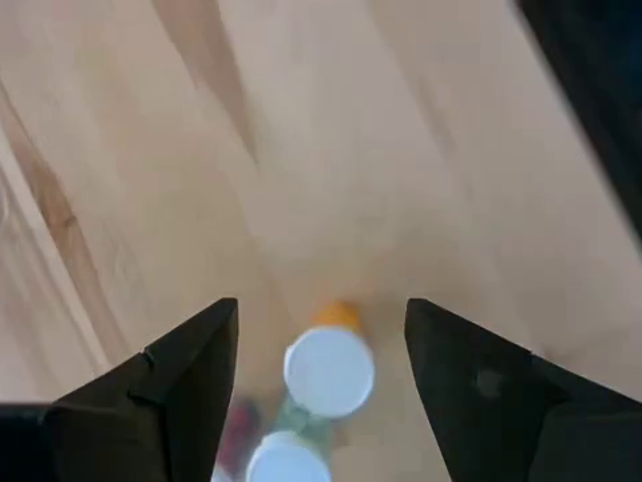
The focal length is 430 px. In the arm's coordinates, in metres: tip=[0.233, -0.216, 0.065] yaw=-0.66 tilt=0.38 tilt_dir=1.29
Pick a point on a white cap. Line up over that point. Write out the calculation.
White cap: pixel (328, 359)
Going straight down, the gripper lands at: (341, 287)
Offset right in the picture ≈ -0.002 m
Offset up in the picture ≈ -0.017 m
Picture right, in the arm's axes = (cos(yaw), sin(yaw)) = (cos(-0.66), sin(-0.66)) = (0.790, -0.613)
Picture up, in the arm's axes = (-sin(yaw), cos(yaw)) = (0.613, 0.790)
Move = offset right * picture right + offset up * picture up = -0.002 * (0.790, -0.613) + (-0.017) * (0.613, 0.790) = (-0.012, -0.012) m
New position = tip + move = (0.233, -0.216) + (-0.012, -0.012) = (0.221, -0.228) m
Length of the move = sqrt((-0.012)^2 + (-0.012)^2) = 0.017 m
Lined up before the move (within 0.02 m)? 0.017 < 0.02, so yes
